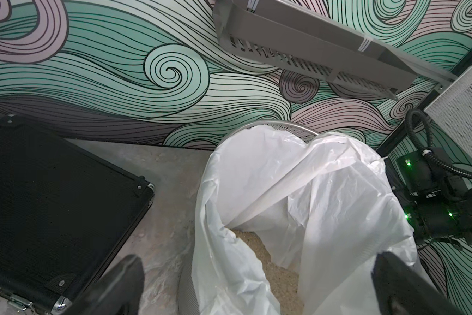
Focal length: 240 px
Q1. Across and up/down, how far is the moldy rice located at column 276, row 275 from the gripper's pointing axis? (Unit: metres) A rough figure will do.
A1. Go 0.03 m right and 0.35 m down.

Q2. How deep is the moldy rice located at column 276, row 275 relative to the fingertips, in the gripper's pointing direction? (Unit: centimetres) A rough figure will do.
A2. The moldy rice located at column 276, row 275 is 22 cm ahead.

